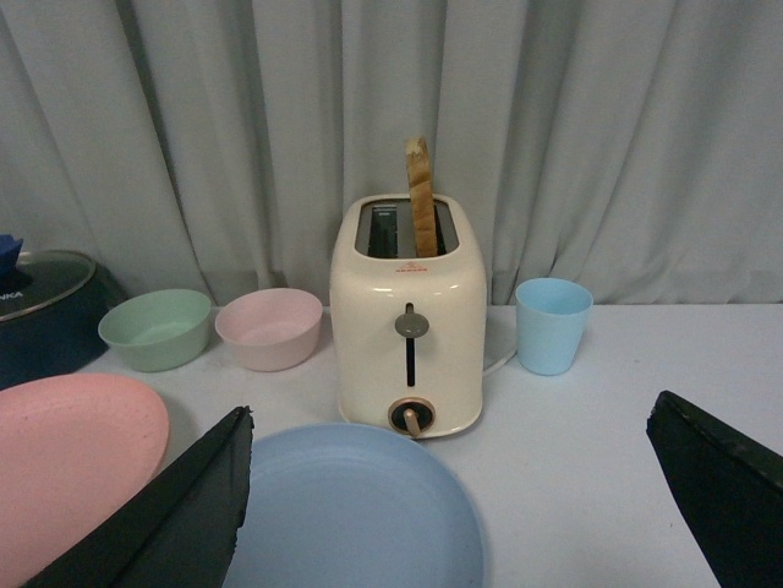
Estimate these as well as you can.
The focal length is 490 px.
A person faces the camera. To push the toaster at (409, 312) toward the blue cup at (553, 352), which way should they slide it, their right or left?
left
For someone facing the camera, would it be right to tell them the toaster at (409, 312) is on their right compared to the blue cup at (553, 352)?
yes
